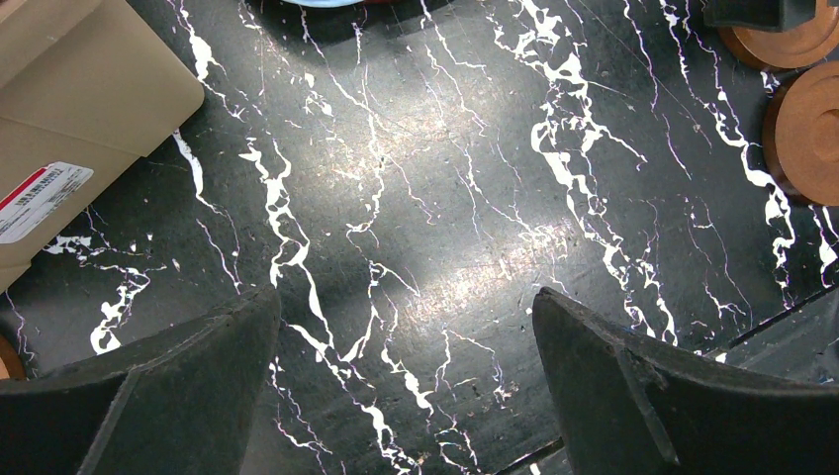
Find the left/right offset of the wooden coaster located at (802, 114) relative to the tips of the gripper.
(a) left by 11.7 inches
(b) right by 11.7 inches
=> b
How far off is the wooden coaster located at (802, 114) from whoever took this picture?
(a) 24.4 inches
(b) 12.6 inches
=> b
